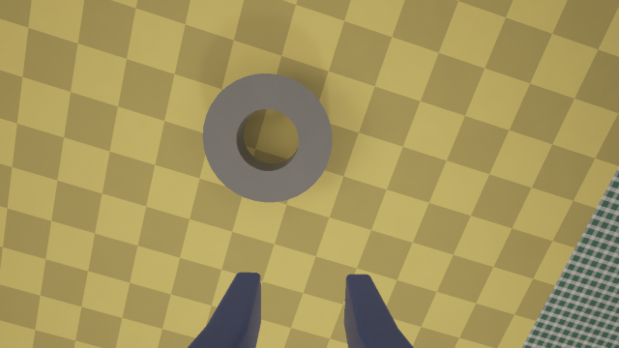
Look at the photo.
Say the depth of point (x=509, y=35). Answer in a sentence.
That's 7.2 inches.
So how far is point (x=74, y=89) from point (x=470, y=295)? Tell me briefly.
Approximately 10.3 inches.
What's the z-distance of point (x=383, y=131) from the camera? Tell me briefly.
7.7 inches.
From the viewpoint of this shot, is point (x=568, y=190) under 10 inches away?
Yep
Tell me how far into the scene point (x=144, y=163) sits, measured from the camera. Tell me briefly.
About 8.0 inches.
